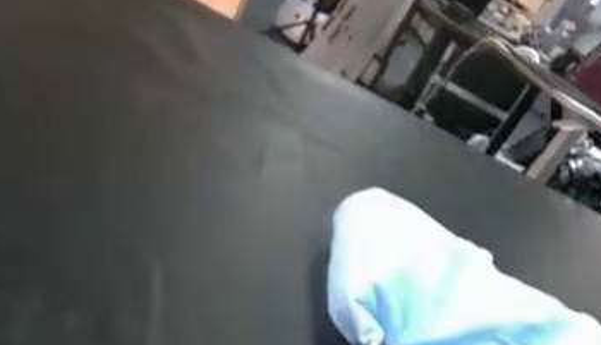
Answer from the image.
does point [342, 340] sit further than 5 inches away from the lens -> yes
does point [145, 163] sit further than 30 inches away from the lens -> no
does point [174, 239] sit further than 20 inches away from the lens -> no
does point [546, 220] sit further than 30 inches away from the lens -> no
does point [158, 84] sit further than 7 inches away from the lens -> yes
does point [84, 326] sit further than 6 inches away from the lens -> yes
